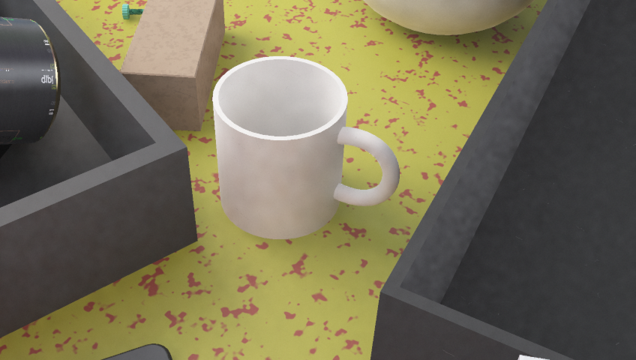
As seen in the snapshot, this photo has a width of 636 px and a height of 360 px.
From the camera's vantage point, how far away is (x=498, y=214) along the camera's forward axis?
1.572ft

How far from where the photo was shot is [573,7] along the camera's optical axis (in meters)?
0.539

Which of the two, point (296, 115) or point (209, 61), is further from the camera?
point (209, 61)

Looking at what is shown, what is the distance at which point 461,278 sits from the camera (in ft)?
1.451

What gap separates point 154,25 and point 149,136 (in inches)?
5.96

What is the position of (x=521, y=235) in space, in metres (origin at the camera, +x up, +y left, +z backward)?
(-0.034, -0.123, -0.467)

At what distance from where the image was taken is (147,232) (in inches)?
16.85

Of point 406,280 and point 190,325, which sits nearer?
point 406,280

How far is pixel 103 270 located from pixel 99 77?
11.2cm

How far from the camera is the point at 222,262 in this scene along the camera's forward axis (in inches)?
17.67

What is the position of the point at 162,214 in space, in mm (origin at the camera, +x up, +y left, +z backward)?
(-19, 86, -427)

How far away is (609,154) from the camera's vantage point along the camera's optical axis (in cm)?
52.3

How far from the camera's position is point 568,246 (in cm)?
46.2

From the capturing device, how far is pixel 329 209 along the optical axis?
467mm

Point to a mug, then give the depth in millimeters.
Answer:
[290, 166], 422 millimeters

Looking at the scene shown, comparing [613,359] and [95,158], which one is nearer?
[613,359]

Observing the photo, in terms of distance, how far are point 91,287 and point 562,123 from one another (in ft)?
1.097

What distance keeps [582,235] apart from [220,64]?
11.36 inches
